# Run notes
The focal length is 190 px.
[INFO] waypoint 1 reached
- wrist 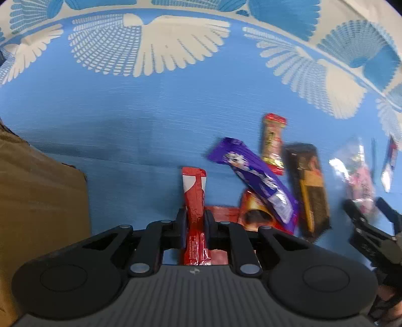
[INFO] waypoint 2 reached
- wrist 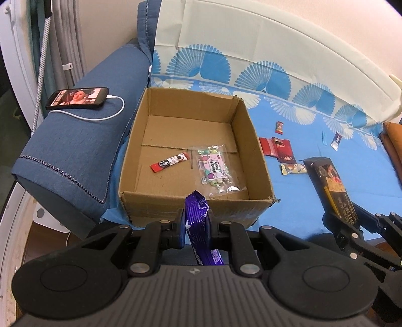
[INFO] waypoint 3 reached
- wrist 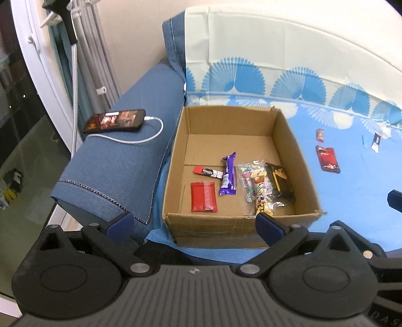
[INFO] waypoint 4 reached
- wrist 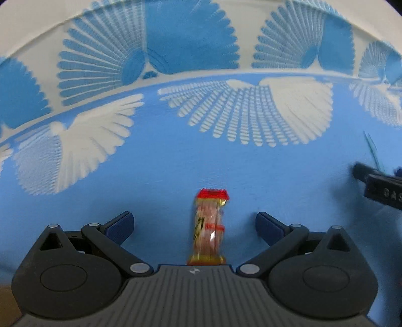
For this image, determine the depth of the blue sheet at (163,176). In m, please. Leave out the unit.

0.171

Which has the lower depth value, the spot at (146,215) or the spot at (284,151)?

spot at (146,215)

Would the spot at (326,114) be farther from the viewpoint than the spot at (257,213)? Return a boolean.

True

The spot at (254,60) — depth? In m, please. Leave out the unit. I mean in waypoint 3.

0.634

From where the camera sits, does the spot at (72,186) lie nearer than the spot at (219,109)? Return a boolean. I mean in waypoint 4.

True

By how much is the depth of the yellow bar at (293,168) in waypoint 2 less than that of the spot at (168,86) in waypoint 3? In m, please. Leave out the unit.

0.082

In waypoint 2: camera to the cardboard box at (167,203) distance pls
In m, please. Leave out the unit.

0.305

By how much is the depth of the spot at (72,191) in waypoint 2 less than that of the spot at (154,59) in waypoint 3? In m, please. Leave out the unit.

0.600

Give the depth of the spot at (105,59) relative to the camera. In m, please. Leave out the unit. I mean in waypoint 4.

0.201

